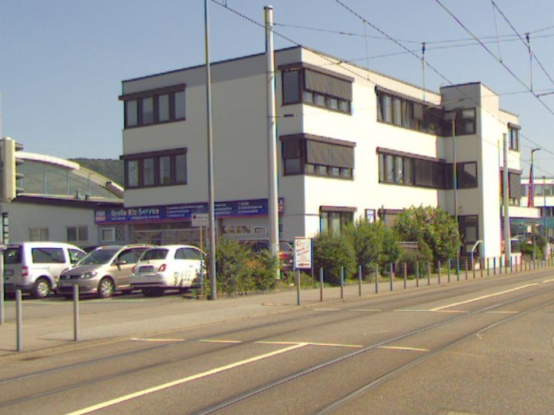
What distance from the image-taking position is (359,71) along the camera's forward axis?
4464 cm

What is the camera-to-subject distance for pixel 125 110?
153ft

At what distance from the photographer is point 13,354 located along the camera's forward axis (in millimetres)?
11392

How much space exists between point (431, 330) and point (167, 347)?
175 inches

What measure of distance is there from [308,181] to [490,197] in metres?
20.2

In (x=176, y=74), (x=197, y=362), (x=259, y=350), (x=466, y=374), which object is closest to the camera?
(x=466, y=374)

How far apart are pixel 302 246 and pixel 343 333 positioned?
1604 centimetres

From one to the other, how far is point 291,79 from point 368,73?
4547mm

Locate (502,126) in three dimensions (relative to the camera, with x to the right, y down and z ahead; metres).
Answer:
(17.45, -6.06, 61.18)

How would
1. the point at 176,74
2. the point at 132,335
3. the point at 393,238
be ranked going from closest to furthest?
the point at 132,335 → the point at 393,238 → the point at 176,74

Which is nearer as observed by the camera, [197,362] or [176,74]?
[197,362]

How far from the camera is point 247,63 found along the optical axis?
41149 mm

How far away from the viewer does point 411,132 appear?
164 feet

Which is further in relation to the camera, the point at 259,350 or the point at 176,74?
the point at 176,74

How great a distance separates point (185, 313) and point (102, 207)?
31429mm

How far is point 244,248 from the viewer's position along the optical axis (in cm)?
2360

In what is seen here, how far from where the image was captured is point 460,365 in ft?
31.0

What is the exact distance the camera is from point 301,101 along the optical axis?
39442 mm

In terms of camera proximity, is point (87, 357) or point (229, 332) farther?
point (229, 332)

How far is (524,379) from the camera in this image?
8.77m

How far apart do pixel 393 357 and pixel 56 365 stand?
437 centimetres

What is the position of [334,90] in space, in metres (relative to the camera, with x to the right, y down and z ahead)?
(3.12, -6.14, 42.91)

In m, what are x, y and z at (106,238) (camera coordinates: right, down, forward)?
(-10.34, 1.80, 47.17)
